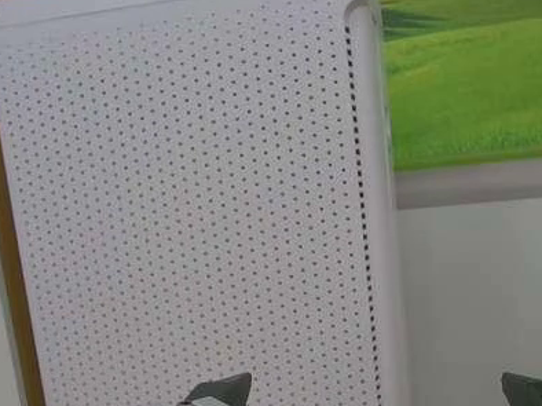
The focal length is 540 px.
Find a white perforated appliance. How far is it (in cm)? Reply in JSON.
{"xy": [193, 114], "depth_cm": 72.2}
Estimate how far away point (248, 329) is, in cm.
75.7
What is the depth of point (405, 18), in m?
1.153
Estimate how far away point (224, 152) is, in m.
0.723
